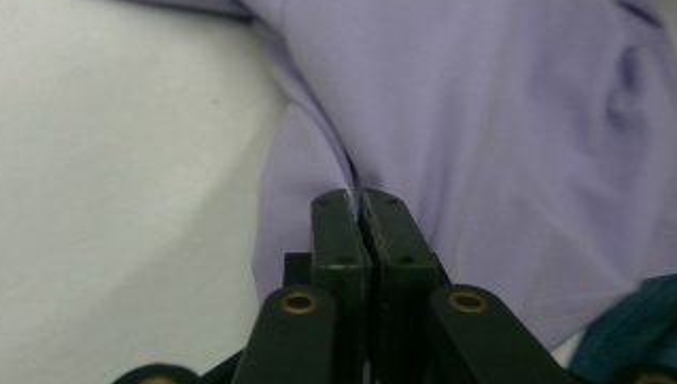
point (90,285) depth value	12.6 centimeters
depth to point (249,317)	13.3 centimeters
point (79,189) observed depth	13.5 centimeters
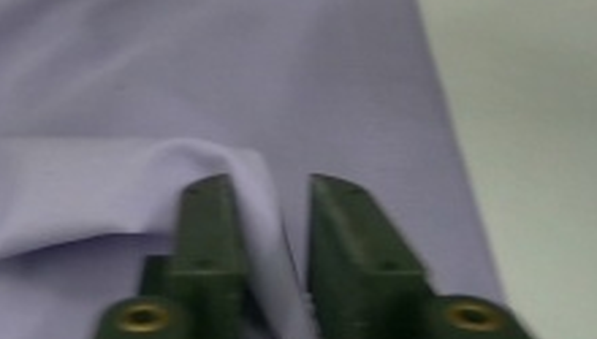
point (563,112) depth value	19.0 centimeters
depth to point (294,28)	19.0 centimeters
point (481,280) observed depth	15.6 centimeters
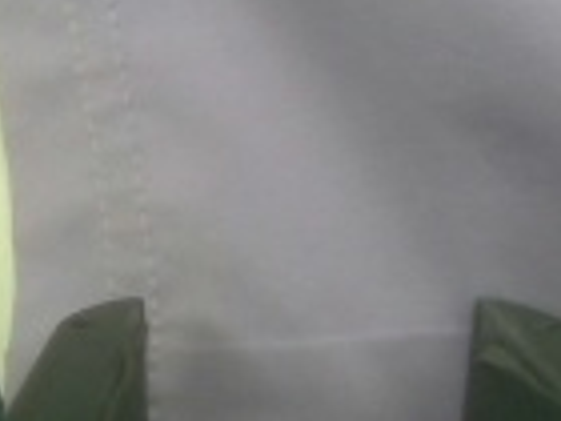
point (406,358) depth value	9.7 centimeters
depth to point (322,254)	10.2 centimeters
point (494,354) observed depth	8.7 centimeters
